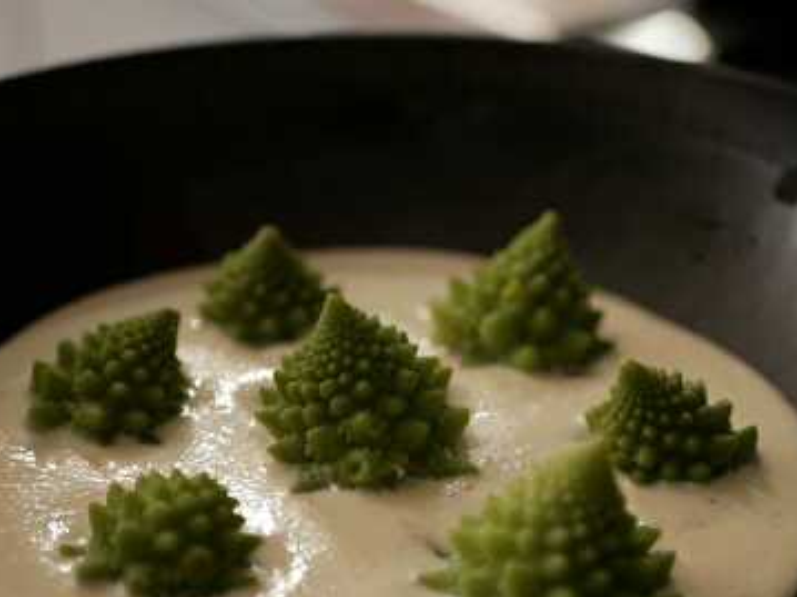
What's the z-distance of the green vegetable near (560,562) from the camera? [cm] 37.1 centimetres
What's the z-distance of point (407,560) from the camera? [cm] 40.9 centimetres
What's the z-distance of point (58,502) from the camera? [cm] 42.3 centimetres
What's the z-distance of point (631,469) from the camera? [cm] 43.4 centimetres
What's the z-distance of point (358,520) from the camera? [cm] 41.9 centimetres
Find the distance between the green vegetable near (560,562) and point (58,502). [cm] 9.8 centimetres
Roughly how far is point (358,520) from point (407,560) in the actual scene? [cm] 1.5 centimetres
